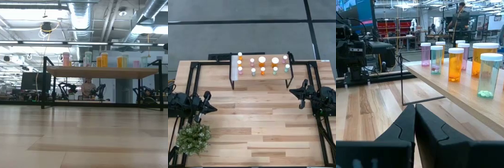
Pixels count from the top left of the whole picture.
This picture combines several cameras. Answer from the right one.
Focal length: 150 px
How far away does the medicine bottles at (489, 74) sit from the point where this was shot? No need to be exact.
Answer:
The camera is 215mm from the medicine bottles at (489, 74).
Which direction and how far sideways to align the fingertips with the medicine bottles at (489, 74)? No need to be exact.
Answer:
Roughly 117mm to the right.
